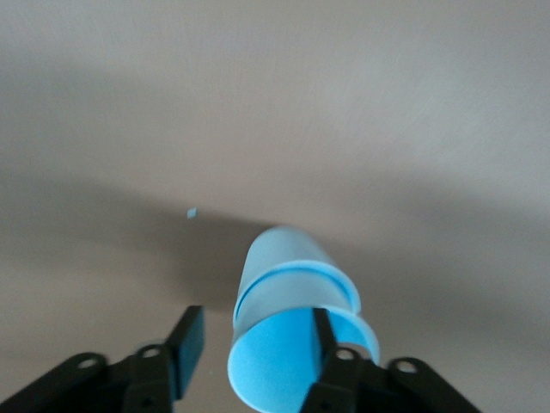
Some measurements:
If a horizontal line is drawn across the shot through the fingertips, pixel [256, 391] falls below it.
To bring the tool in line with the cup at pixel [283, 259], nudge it right.
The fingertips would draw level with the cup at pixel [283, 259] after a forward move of 37mm.
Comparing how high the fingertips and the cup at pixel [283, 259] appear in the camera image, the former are lower.
